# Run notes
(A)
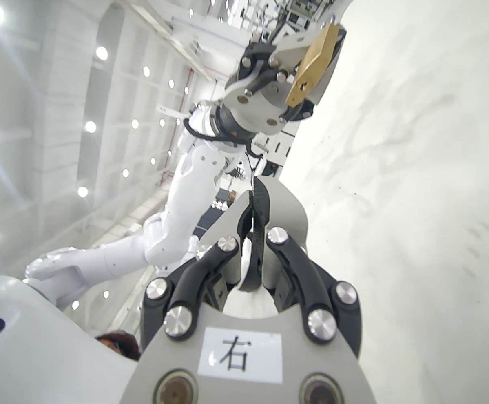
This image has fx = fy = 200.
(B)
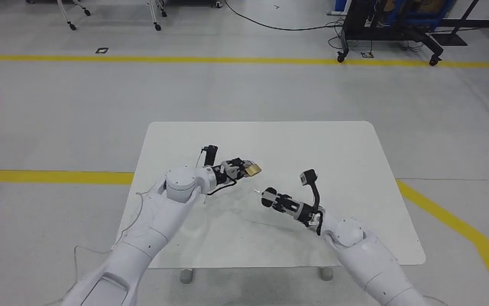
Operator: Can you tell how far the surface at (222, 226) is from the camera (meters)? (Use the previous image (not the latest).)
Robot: 0.097 meters
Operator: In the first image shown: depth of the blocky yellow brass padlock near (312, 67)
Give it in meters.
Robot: 0.115 meters
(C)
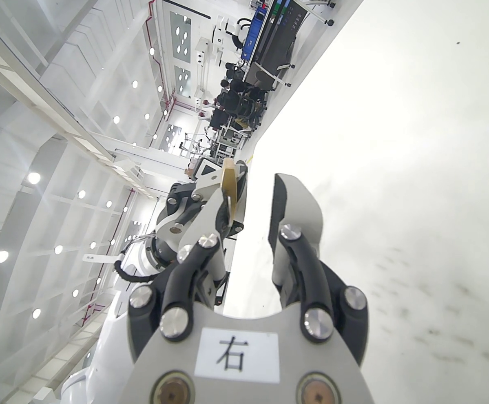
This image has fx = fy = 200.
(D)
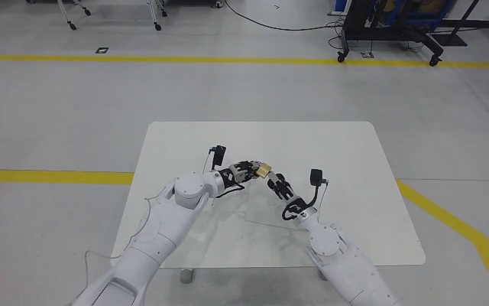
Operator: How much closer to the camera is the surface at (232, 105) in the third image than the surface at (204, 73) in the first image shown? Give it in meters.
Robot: 0.854 meters
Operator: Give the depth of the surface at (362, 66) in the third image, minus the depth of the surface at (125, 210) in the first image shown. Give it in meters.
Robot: -5.270 meters
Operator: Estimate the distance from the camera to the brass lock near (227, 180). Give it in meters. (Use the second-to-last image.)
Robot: 0.144 meters
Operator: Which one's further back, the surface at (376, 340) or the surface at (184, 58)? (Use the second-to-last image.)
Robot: The surface at (184, 58)
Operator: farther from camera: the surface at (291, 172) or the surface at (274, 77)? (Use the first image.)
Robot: The surface at (291, 172)
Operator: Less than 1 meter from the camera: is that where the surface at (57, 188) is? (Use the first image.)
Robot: Nope
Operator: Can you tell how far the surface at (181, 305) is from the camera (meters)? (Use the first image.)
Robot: 0.064 meters
